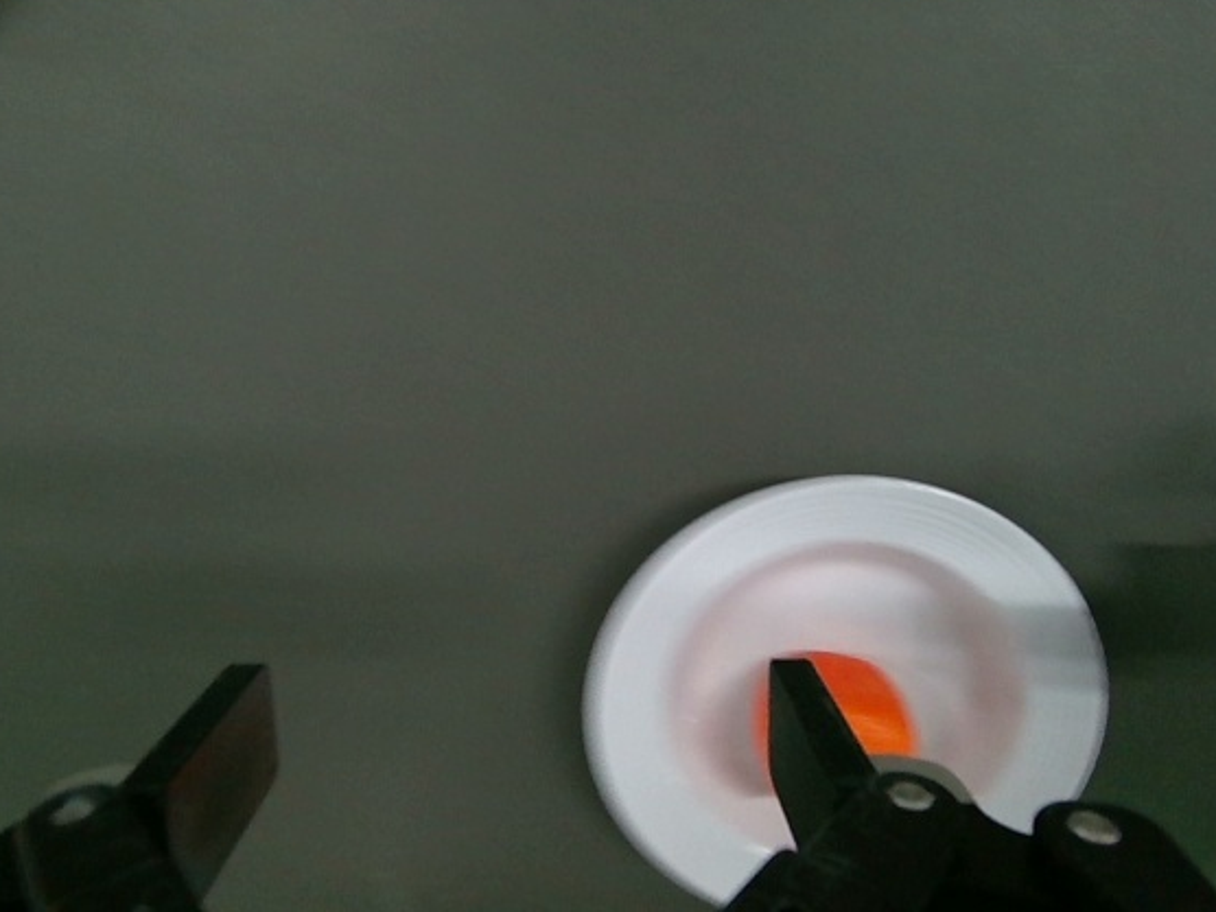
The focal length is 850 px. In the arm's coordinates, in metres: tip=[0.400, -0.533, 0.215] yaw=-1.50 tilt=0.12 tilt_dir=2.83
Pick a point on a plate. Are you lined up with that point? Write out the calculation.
Plate: at (899, 574)
Going straight down, the gripper lands at: (575, 439)
Gap right in the picture ≈ 0.145 m
Gap up in the picture ≈ -0.062 m
Picture right, in the arm's axes = (cos(yaw), sin(yaw)) = (cos(-1.50), sin(-1.50)) = (0.071, -0.997)
Picture up, in the arm's axes = (-sin(yaw), cos(yaw)) = (0.997, 0.071)
Move = gap right * picture right + gap up * picture up = 0.145 * (0.071, -0.997) + (-0.062) * (0.997, 0.071) = (-0.052, -0.149) m
New position = tip + move = (0.400, -0.533) + (-0.052, -0.149) = (0.348, -0.682) m
Length of the move = sqrt((-0.052)^2 + (-0.149)^2) = 0.158 m
Lined up (within 0.02 m)? 0.158 >= 0.02, so no
